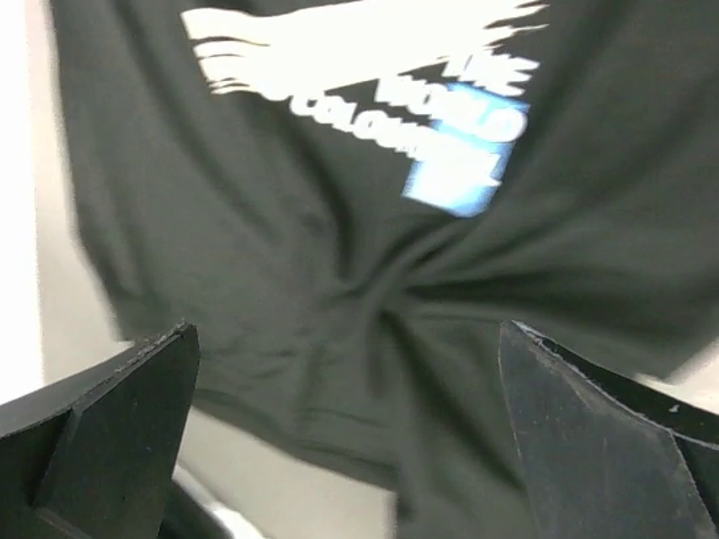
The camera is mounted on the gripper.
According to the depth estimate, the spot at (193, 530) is 35.0 cm from the camera.
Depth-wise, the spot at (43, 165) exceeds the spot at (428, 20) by 17.6 cm.
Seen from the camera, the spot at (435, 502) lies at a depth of 26.5 cm.
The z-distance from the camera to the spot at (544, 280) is 21.4 cm.
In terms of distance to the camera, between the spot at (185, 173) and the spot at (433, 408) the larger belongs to the spot at (185, 173).
